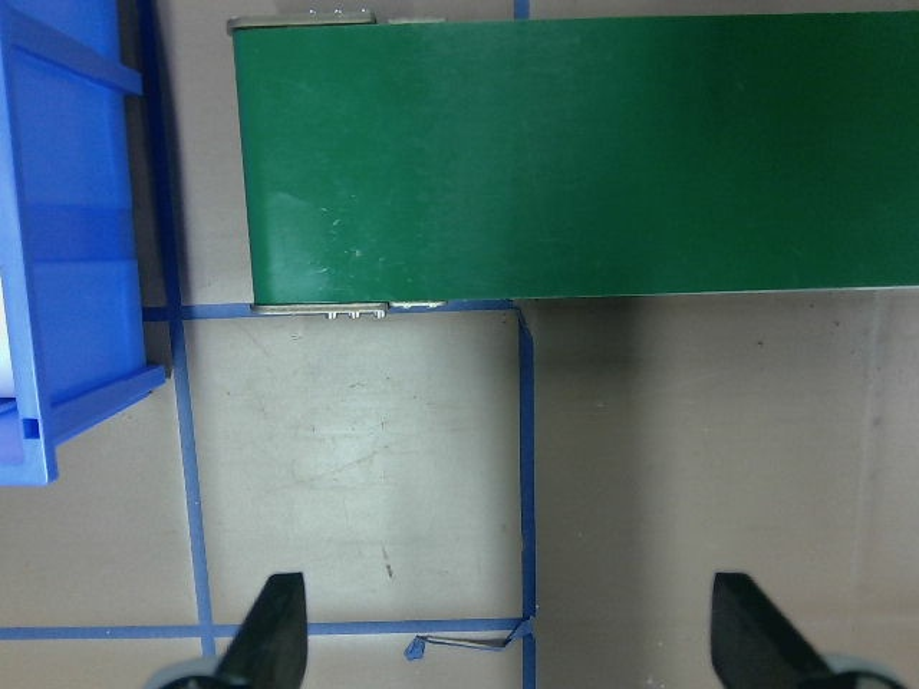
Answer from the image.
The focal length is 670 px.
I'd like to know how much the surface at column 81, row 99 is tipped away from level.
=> 89°
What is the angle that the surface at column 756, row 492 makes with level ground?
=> 0°
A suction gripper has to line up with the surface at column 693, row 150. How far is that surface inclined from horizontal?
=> 1°
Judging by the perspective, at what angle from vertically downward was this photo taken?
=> 9°
